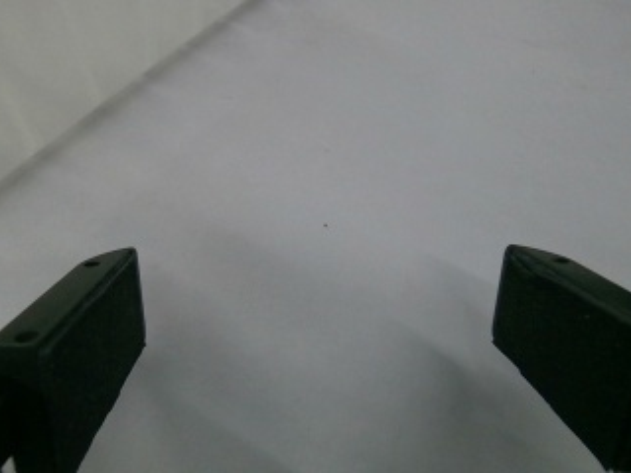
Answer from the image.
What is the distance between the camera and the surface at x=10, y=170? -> 123 mm.
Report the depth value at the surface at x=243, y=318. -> 112 mm.
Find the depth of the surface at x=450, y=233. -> 139 mm.
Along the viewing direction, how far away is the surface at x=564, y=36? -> 217 mm.
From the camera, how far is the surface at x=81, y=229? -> 117 mm.
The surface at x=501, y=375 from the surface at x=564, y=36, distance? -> 182 mm.
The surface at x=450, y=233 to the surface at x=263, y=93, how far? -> 84 mm.
